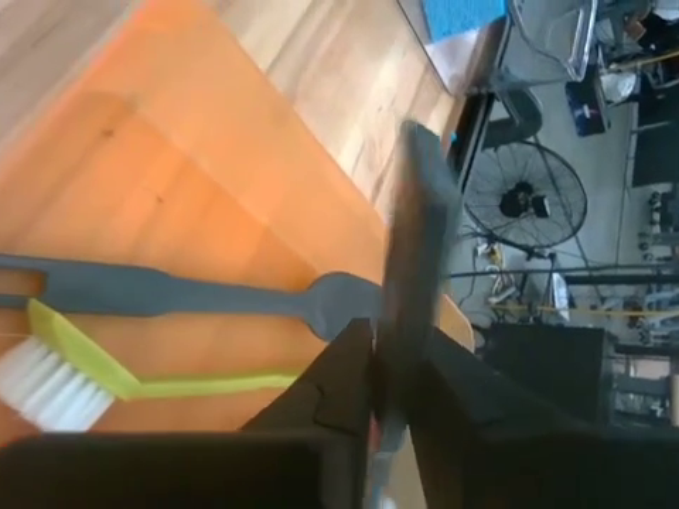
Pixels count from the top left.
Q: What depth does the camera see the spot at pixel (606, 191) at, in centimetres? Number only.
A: 440.1
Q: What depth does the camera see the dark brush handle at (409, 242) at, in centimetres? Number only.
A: 6.6
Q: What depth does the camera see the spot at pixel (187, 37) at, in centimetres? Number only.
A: 16.1
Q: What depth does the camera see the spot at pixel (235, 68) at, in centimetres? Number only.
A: 16.6
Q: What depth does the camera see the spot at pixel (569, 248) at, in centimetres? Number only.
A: 350.7
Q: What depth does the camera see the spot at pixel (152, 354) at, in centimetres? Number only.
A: 19.8
